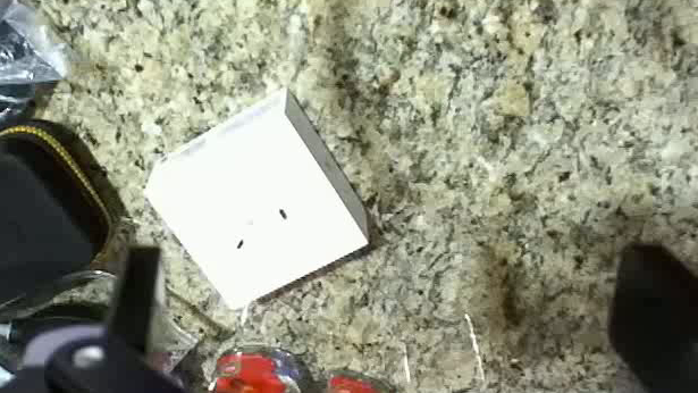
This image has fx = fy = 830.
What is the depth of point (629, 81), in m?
0.49
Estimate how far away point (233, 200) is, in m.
0.50
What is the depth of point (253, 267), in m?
0.52
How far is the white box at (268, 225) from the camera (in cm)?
51.5
